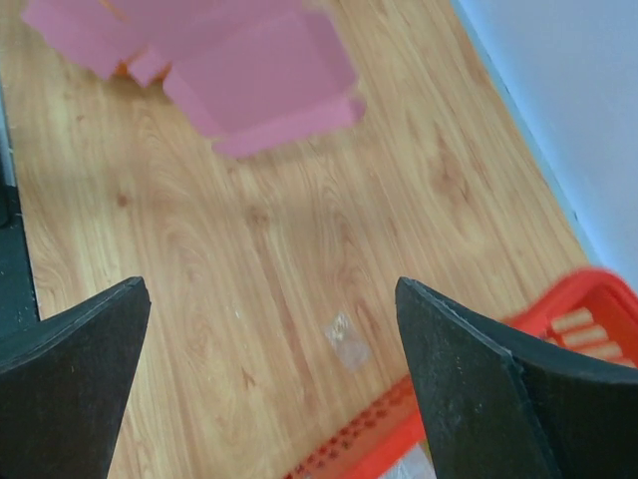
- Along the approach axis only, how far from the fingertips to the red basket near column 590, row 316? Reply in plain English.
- Measured along the approach axis, the fingertips are short of the red basket near column 590, row 316 by 88 mm.
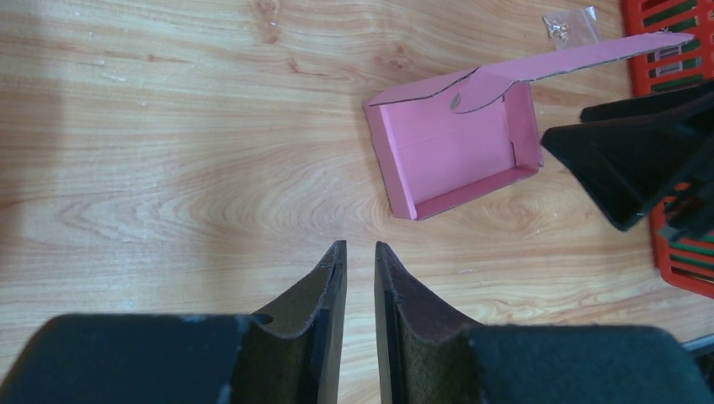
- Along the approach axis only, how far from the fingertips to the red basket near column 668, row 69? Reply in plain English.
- Measured along the approach axis, the fingertips are short of the red basket near column 668, row 69 by 234 mm.
